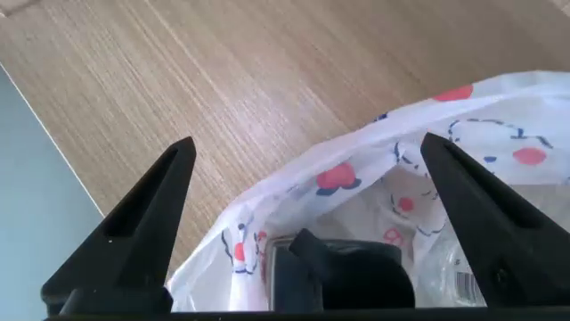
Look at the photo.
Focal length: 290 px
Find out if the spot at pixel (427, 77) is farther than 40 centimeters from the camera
nope
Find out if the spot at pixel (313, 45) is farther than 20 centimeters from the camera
yep
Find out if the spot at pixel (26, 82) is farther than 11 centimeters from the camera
yep
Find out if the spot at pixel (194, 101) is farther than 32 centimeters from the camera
nope
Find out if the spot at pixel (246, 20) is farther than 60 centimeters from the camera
nope
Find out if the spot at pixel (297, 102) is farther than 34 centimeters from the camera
nope
